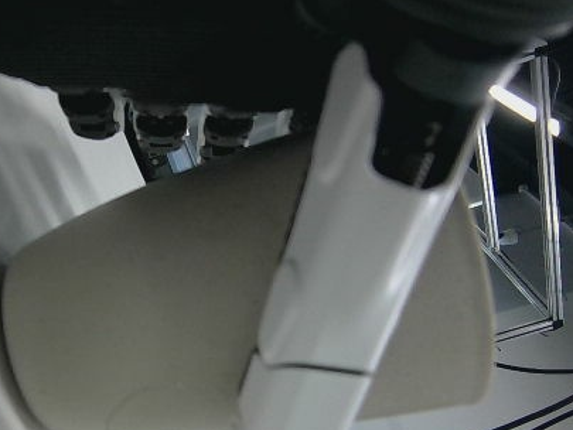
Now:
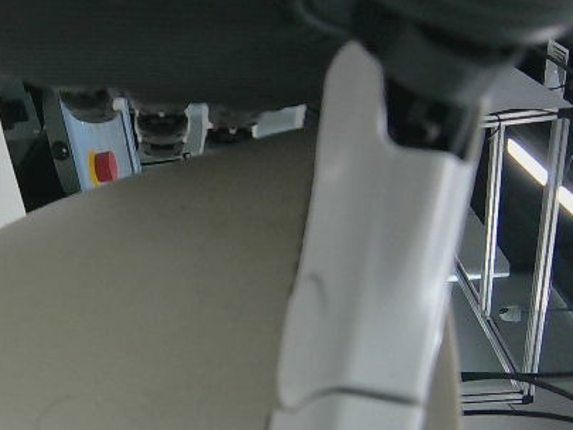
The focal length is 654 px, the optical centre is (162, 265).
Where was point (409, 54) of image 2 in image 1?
on the gripper
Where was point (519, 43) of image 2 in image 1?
on the gripper
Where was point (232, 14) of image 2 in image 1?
on the gripper
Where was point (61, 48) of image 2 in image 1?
on the gripper
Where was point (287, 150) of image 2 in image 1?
on the gripper
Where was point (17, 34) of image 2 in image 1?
on the gripper
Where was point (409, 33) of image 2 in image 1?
on the gripper
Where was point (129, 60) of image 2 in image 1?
on the gripper
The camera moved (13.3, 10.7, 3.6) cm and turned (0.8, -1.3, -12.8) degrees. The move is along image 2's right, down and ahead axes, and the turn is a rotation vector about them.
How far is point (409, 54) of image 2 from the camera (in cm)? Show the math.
Match in image 1: it moves with the camera, so can't triangulate
Depth by eye ≈ 6.8 cm
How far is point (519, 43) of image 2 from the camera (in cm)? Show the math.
Match in image 1: it moves with the camera, so can't triangulate
Depth by eye ≈ 6.5 cm
